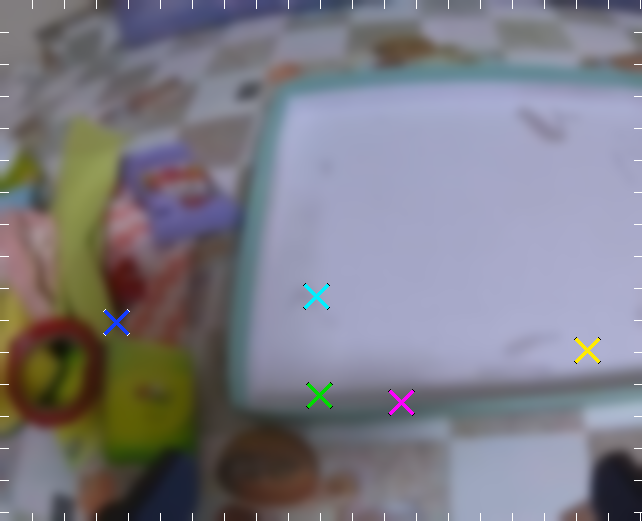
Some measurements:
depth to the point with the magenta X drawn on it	21.1 centimeters.
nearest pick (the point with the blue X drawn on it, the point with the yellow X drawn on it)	The point with the yellow X drawn on it.
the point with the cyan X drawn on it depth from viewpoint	25.2 centimeters.
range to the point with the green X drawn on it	22.2 centimeters.
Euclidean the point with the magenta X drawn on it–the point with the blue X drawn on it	16.0 centimeters.
